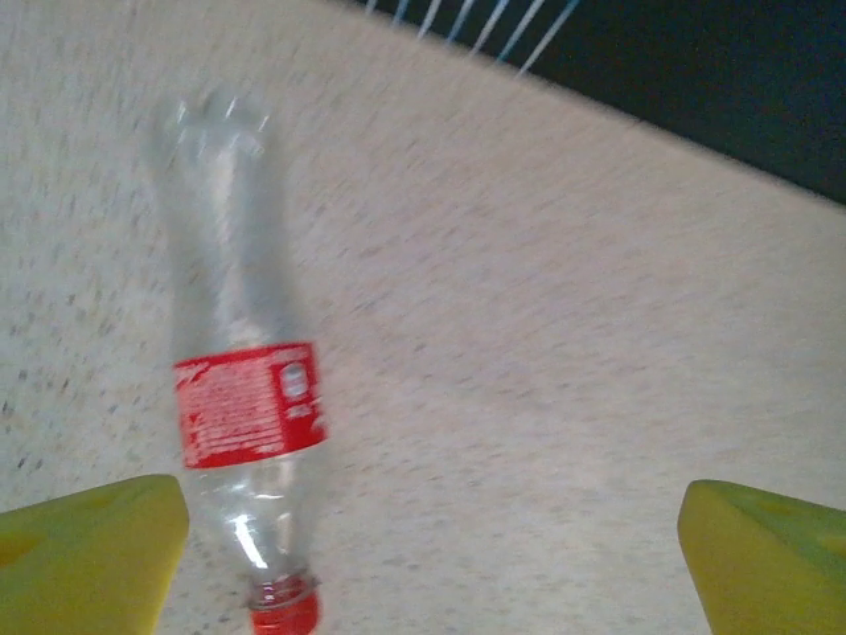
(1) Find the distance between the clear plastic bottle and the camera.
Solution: 20.6cm
